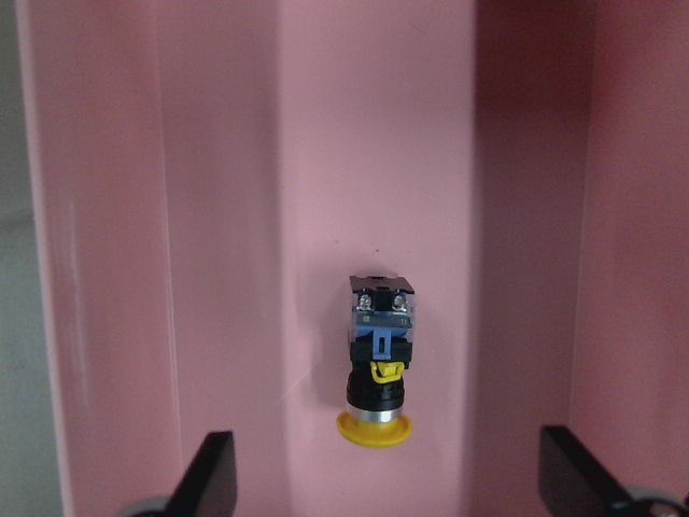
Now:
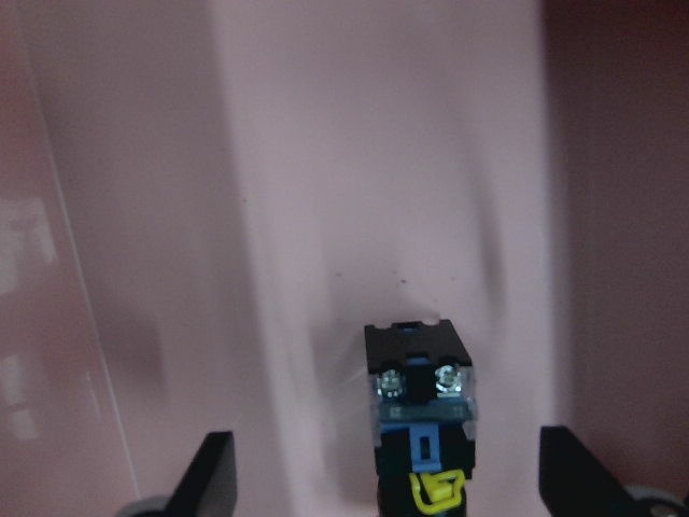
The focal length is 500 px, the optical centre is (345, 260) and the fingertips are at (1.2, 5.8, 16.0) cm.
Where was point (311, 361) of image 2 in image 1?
[312, 298]
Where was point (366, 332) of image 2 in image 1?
[351, 278]
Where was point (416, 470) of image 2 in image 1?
[374, 358]
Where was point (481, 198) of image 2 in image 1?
[430, 202]
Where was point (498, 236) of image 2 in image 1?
[439, 227]
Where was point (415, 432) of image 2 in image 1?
[376, 334]
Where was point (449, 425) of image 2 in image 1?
[397, 331]
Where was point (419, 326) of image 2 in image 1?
[384, 278]
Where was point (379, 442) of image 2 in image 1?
[354, 339]
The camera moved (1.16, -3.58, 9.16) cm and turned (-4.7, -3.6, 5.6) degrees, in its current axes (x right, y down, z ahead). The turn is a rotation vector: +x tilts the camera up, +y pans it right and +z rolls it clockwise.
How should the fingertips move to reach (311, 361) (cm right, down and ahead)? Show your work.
Same point in image 1: (312, 298)
Lens distortion: small
Without the rotation = (312, 298) rotated by (4.7, 3.6, -5.6) degrees = (345, 258)
Parallax in y = 258 − 361 = -103 px
Pixels from centre = 258 − 260 = -2 px
Depth = (focal length × move down − pixels from centre × move ahead) ÷ parallax = (500 × (-3.58) − (-2) × 9.16) ÷ (-103) = (-1790 − (-18.32)) ÷ (-103) = -1771.68 ÷ (-103) = 17.2 cm
Right of the camera = (x − centre x) × depth ÷ focal length = (311 − 345) × 17.2 ÷ 500 = -1.2 cm
Down from the camera = (y − centre y) × depth ÷ focal length = (361 − 260) × 17.2 ÷ 500 = 3.5 cm
From the fingertips = (right, down, depth) − fingertips = (-1.2, 3.5, 17.2) − (1.2, 5.8, 16.0) = (-2.4, -2.3, 1.2) cm
Would the fingertips close on that exact spot? no
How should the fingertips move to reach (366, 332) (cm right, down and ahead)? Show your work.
Same point in image 1: (351, 278)
Lens distortion: small
Without the rotation = (351, 278) rotated by (4.7, 3.6, -5.6) degrees = (382, 235)
Parallax in y = 235 − 332 = -97 px
Pixels from centre = 235 − 260 = -25 px
Depth = (focal length × move down − pixels from centre × move ahead) ÷ parallax = (500 × (-3.58) − (-25) × 9.16) ÷ (-97) = (-1790 − (-229)) ÷ (-97) = -1561 ÷ (-97) = 16.1 cm
Right of the camera = (x − centre x) × depth ÷ focal length = (366 − 345) × 16.1 ÷ 500 = 0.7 cm
Down from the camera = (y − centre y) × depth ÷ focal length = (332 − 260) × 16.1 ÷ 500 = 2.3 cm
From the fingertips = (right, down, depth) − fingertips = (0.7, 2.3, 16.1) − (1.2, 5.8, 16.0) = (-0.5, -3.5, 0.1) cm
Would the fingertips close on that exact spot? no
